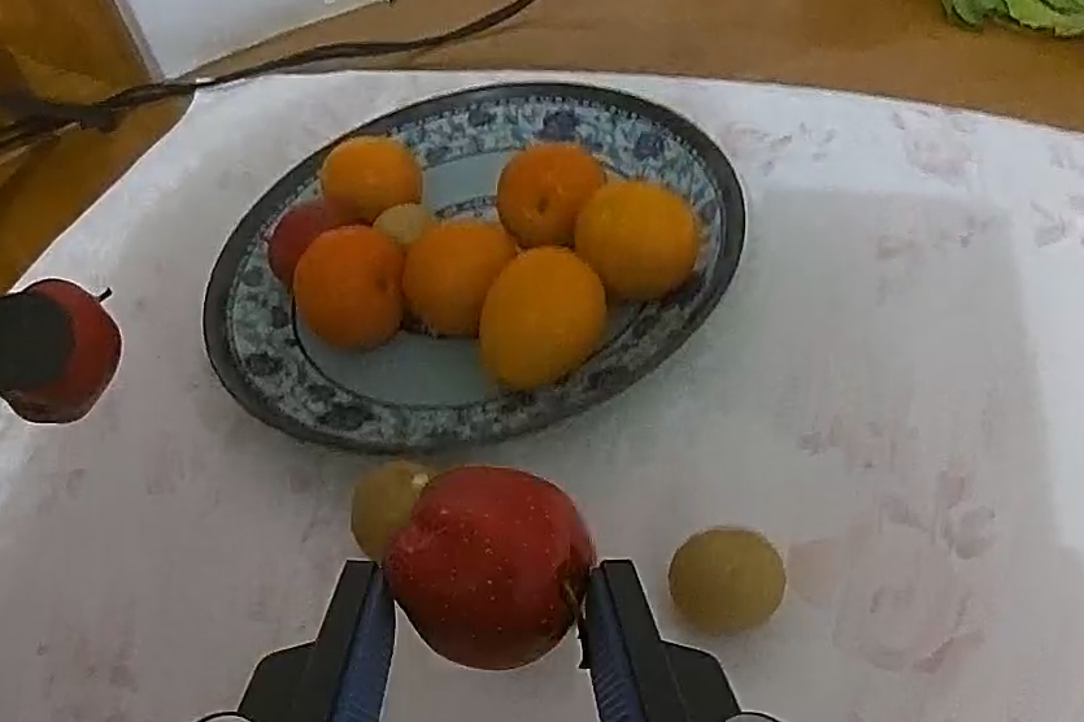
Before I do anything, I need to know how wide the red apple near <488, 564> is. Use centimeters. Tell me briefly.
roughly 2.8 centimeters
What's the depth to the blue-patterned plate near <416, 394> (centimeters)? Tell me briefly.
Approximately 22.7 centimeters.
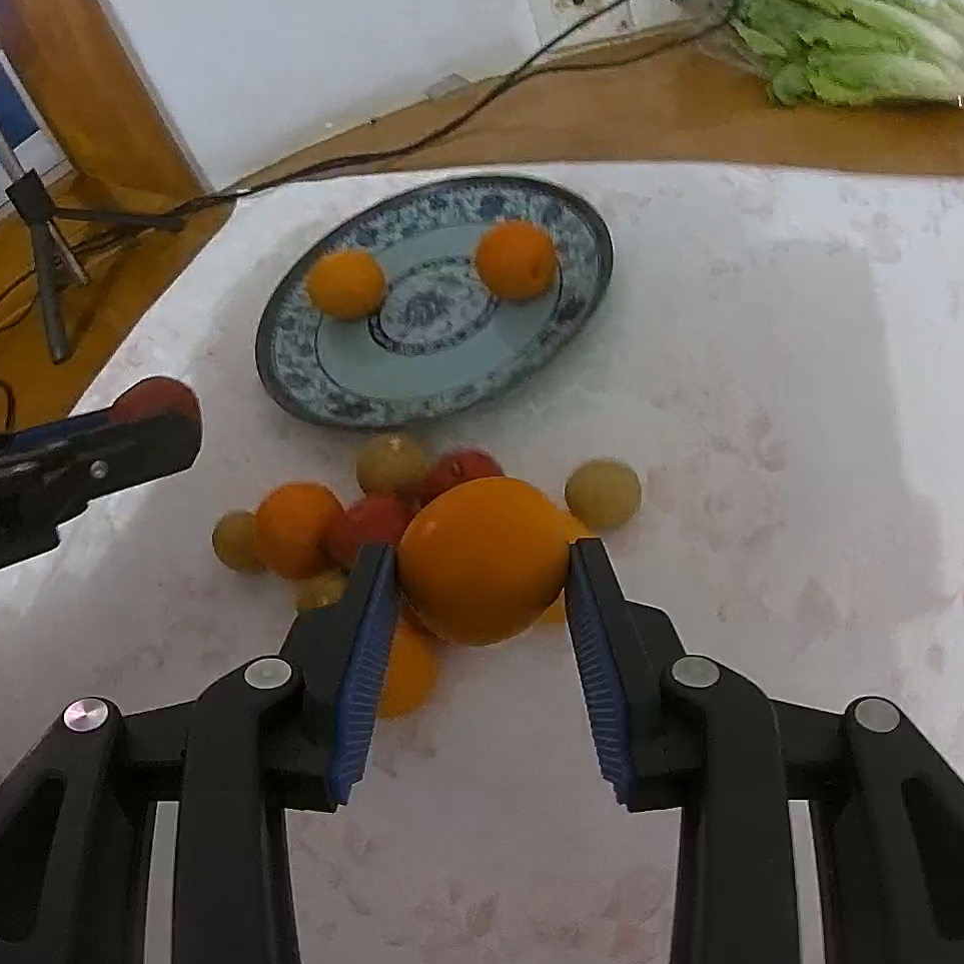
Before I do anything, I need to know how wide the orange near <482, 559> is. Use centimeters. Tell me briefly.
roughly 3.3 centimeters
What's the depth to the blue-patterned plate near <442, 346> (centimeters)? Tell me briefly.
Approximately 27.3 centimeters.
